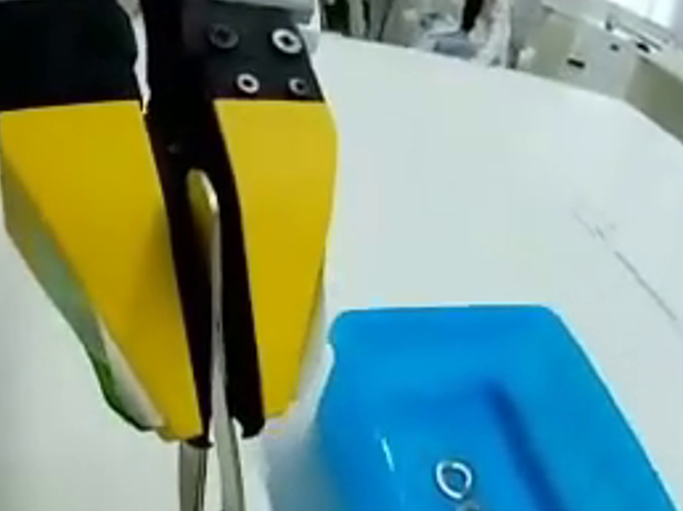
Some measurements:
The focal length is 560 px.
- nearest to cam (point <382, 62>|point <123, 107>): Point <123, 107>
- nearest to cam (point <620, 234>|point <594, 101>): Point <620, 234>
- nearest to cam (point <48, 239>|point <424, 168>): Point <48, 239>
- point <170, 456> z distance from camera: 8.1 inches
- point <594, 101> distance from point <48, 239>: 42.4 inches
- estimated 3D distance, point <620, 234> to point <170, 456>: 18.3 inches
